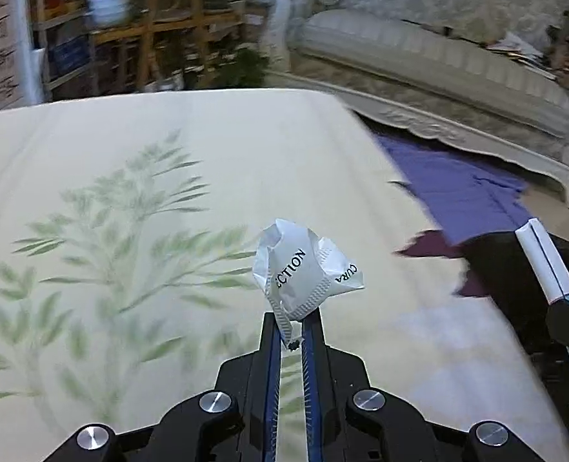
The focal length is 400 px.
The camera sees the cream floral tablecloth at (x=92, y=194) at a depth of 25.7cm.
Looking through the camera, the crumpled white wrapper at (x=305, y=274) is about 12.7cm away.
Subtracting the depth of the point at (x=548, y=323) from that of the point at (x=446, y=187) gives 128.2cm.
